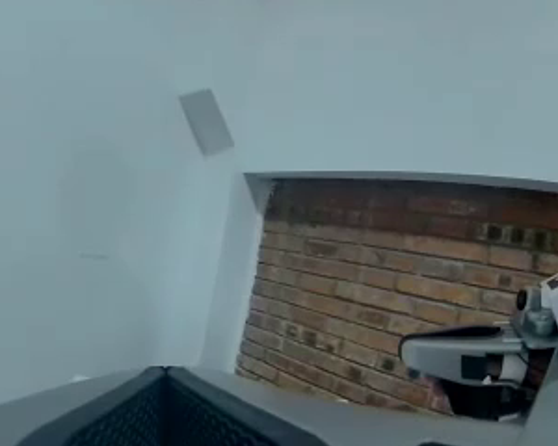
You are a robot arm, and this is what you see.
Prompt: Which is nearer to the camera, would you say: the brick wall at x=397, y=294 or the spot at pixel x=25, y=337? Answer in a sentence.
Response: The spot at pixel x=25, y=337 is in front.

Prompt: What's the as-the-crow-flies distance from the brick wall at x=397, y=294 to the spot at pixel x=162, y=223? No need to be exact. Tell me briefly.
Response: roughly 30 inches

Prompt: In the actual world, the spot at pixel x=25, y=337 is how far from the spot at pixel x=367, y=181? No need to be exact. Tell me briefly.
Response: Just about 43 inches.

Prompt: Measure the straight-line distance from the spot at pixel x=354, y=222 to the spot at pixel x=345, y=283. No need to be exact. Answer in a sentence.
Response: That's roughly 8 inches.

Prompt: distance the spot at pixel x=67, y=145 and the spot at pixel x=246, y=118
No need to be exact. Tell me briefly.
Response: Roughly 25 inches.

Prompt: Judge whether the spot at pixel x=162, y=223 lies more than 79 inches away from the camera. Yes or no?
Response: No.

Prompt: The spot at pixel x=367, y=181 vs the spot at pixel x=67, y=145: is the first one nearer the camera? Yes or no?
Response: No.

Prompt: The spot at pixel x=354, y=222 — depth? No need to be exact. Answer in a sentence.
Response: The camera is 37 inches from the spot at pixel x=354, y=222.

